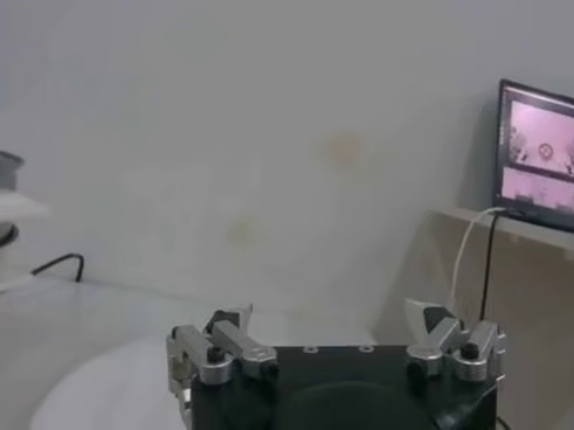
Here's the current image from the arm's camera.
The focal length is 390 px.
Query: What's farther from the viewpoint: the surface at (277, 55) or the surface at (45, 352)?
Result: The surface at (277, 55).
Query: How far away from the viewer does the surface at (137, 99) sit? Roughly is fine.
Result: 68 cm.
Query: The surface at (507, 112) — depth? Roughly is fine.
Result: 71 cm.
Query: Checking: how far is the surface at (87, 310) from my camera right now? Roughly is fine.
Result: 59 cm.
Query: Estimate depth: the surface at (274, 23). Roughly is fine.
Result: 69 cm.
